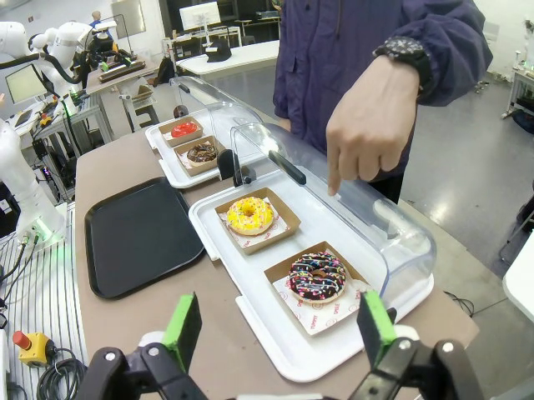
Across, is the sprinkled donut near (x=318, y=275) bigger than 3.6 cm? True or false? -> True.
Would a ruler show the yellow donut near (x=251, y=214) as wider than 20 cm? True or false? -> False.
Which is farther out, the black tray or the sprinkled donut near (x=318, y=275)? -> The black tray.
